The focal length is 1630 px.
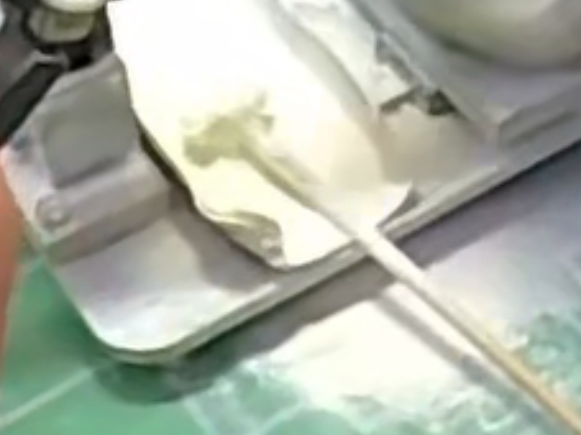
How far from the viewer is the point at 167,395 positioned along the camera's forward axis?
1.354ft

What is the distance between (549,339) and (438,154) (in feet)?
0.191

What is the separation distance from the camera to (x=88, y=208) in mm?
415

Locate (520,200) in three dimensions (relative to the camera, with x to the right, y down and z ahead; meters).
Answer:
(0.063, -0.004, 0.441)

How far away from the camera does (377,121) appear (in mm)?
420

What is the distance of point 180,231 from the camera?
0.416 m

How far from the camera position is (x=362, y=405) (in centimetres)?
40.7

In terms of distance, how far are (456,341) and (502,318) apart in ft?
0.051

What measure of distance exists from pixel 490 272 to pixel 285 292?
0.057m

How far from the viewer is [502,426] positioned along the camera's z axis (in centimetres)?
40.4

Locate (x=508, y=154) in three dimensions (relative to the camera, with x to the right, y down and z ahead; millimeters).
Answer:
(57, -16, 423)

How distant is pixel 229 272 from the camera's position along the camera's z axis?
410mm

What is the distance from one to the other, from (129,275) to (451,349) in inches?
3.26

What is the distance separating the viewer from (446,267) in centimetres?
42.9

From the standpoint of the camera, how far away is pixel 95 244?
41.4cm

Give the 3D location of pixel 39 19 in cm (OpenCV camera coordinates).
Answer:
(-5.2, -4.1, 34.9)
